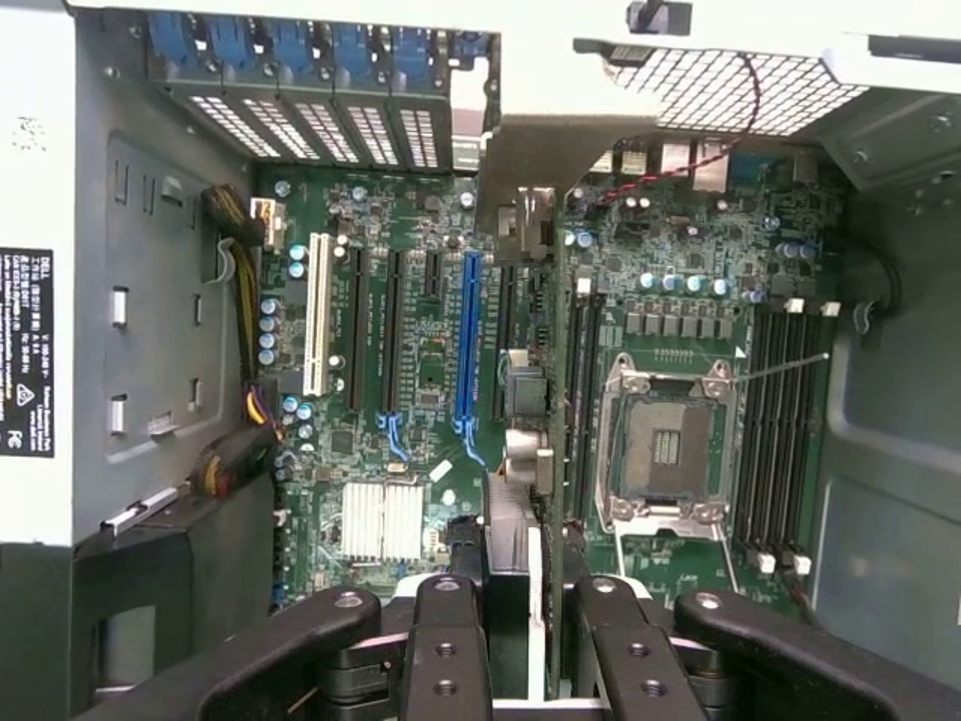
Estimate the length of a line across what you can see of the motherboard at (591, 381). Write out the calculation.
Real size ≈ 31.5 cm
Edges: (262, 381), (825, 381)
Apparent size = 825 − 262 = 563 px
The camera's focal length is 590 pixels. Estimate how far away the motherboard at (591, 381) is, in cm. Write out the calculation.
Depth = focal length × real size / apparent size = 590 × 31.5 / 563 = 33.0 cm
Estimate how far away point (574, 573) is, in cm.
12.3
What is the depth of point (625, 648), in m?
0.087
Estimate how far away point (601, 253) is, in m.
0.326
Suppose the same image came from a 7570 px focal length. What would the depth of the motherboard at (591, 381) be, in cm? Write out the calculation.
Depth = focal length × real size / apparent size = 7570 × 31.5 / 563 = 423.5 cm
